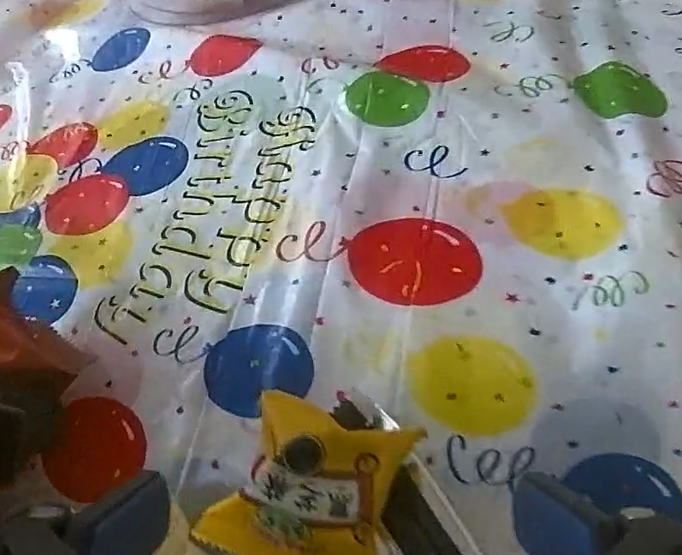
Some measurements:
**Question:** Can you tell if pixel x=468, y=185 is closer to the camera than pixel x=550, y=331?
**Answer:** No.

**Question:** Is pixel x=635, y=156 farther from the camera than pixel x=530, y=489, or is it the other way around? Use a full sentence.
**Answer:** In terms of distance to the camera, between pixel x=635, y=156 and pixel x=530, y=489 the larger belongs to pixel x=635, y=156.

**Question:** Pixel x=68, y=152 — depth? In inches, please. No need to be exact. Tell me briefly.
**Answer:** The scene depth at pixel x=68, y=152 is 13 in.

